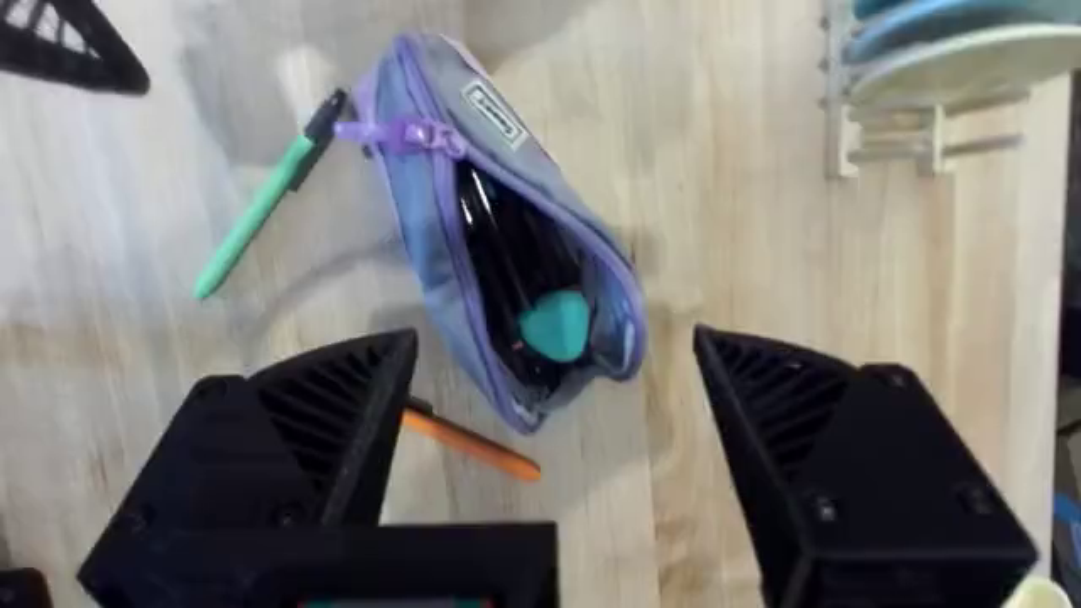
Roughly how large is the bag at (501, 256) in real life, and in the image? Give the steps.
Physical span ≈ 21.0 cm
Opposite edges: (365, 79), (594, 376)
Span in pixels = √((594 - 365)² + (376 - 79)²) = 375 px
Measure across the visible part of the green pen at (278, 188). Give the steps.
Physical span ≈ 14.4 cm
Opposite edges: (200, 298), (345, 95)
Span in pixels = √((345 - 200)² + (298 - 95)²) = 249 px
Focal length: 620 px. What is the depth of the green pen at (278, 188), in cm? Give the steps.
Depth = focal length × physical span / span in pixels = 620 × 14.4 / 249 = 35.9 cm
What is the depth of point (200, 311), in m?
0.36
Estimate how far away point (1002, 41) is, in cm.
29.0
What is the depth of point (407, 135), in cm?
27.9
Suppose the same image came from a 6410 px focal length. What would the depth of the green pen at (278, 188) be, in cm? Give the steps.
Depth = focal length × physical span / span in pixels = 6410 × 14.4 / 249 = 370.7 cm
